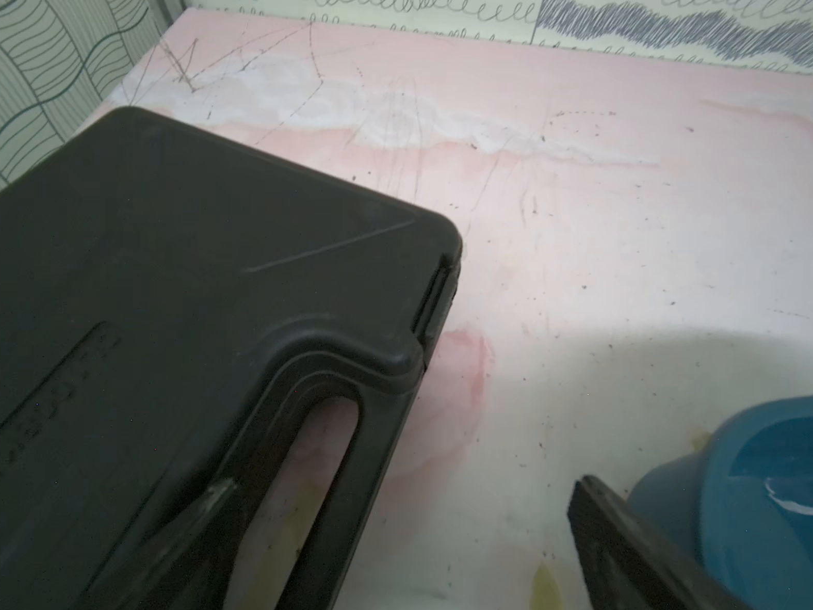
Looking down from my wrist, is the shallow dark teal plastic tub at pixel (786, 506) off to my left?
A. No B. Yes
A
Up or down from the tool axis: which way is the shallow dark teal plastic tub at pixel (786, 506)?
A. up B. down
B
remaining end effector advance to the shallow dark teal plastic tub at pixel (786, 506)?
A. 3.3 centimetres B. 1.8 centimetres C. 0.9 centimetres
A
